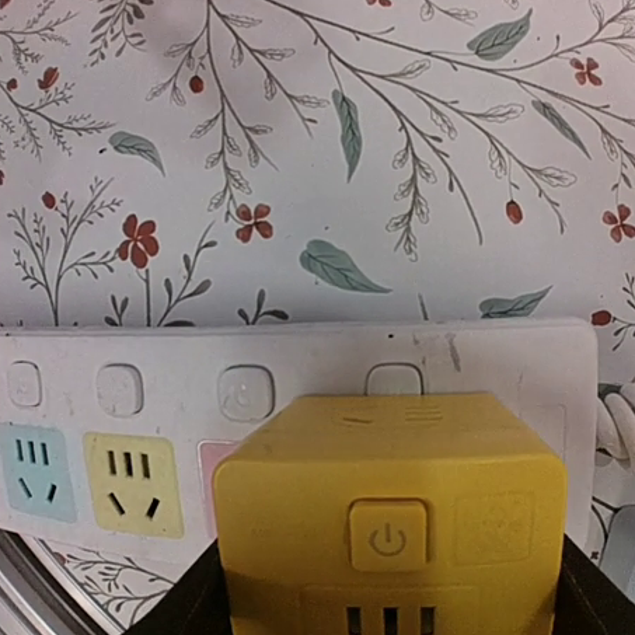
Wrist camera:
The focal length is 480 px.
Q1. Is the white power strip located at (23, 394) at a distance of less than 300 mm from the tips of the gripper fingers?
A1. yep

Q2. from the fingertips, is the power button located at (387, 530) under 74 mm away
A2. yep

